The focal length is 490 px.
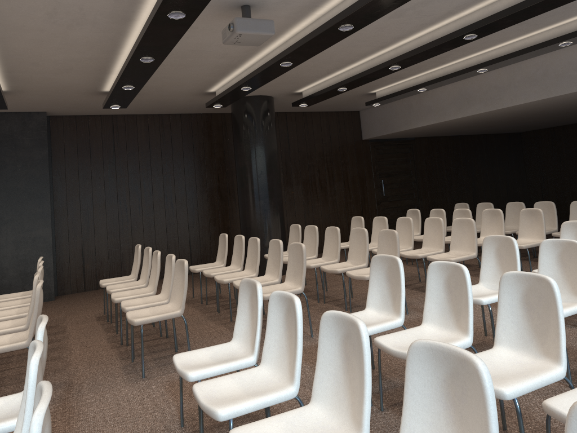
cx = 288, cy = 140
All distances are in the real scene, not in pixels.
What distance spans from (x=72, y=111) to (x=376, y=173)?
22.3ft

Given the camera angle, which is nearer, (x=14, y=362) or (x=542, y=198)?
(x=14, y=362)

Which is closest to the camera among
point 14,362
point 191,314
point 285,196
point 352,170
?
point 14,362

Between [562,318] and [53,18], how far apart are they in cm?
441

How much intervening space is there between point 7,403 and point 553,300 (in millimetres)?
2941

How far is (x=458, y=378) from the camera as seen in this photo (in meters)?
1.63

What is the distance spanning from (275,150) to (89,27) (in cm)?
461

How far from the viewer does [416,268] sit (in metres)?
8.05

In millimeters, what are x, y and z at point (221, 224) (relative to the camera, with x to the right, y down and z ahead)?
(-1355, 1699, 9937)

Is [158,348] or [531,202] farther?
[531,202]

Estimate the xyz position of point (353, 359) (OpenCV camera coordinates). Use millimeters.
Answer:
(279, 949, 2139)

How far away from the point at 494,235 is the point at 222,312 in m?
3.50

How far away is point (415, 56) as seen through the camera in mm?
6007

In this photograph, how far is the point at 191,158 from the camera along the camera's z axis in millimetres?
9844

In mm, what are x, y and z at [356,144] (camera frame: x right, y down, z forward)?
(1597, 91, 11617)

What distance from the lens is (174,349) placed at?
192 inches

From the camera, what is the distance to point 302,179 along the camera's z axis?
35.7 ft

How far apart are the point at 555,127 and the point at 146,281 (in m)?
11.5

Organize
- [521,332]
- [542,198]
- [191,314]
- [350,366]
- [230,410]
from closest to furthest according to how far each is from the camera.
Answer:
[350,366], [230,410], [521,332], [191,314], [542,198]

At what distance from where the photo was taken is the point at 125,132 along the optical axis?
9357 millimetres

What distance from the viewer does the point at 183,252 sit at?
954cm

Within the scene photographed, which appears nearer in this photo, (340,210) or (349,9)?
(349,9)

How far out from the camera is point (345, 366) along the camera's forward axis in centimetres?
218
